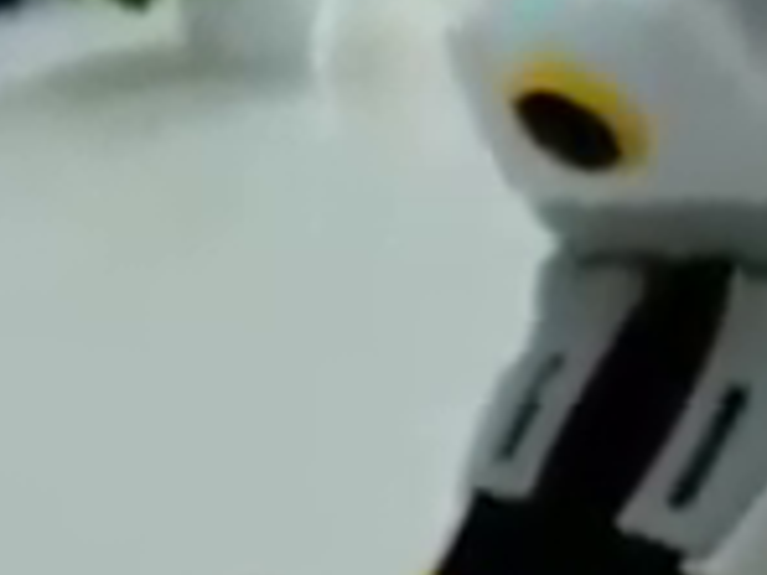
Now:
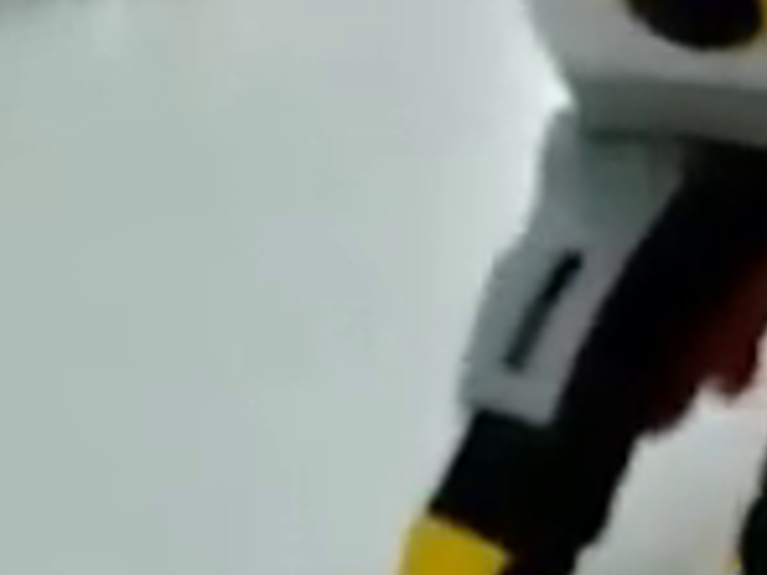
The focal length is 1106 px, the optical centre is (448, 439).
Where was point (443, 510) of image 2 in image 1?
moved
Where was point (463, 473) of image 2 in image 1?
moved
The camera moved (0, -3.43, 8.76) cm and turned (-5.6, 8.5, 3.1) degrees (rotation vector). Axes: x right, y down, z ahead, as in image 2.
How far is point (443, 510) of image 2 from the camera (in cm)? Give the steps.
Same point in image 1: it moved, so can't triangulate
Depth ≈ 19.3 cm
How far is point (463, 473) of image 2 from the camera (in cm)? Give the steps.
Same point in image 1: it moved, so can't triangulate
Depth ≈ 19.4 cm
